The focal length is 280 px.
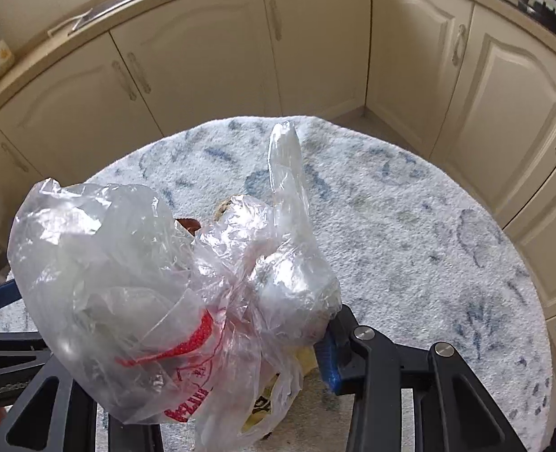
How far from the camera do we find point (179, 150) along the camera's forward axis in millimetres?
258

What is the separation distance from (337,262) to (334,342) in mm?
107

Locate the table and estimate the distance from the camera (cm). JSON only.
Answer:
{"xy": [415, 238], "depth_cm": 18.8}

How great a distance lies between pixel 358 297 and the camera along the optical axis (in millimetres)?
174

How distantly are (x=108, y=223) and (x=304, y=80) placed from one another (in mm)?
1020

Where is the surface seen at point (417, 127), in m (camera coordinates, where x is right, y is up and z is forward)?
(0.553, 0.370, 0.935)

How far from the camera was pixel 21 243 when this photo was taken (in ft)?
0.178

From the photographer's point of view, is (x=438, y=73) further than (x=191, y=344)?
Yes

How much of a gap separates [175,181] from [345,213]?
151 mm

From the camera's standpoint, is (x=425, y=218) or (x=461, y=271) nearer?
(x=461, y=271)

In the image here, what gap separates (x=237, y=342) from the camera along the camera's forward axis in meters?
0.082

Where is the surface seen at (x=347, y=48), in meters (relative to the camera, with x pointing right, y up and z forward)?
(0.279, 0.664, 0.874)

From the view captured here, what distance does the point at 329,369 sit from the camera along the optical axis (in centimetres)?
7.6

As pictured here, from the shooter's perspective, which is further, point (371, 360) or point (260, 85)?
point (260, 85)

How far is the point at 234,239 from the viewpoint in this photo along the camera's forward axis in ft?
0.300

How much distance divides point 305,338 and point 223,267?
0.123ft

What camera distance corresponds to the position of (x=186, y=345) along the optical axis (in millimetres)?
62

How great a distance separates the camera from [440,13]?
529mm

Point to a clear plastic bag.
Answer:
[151,274]
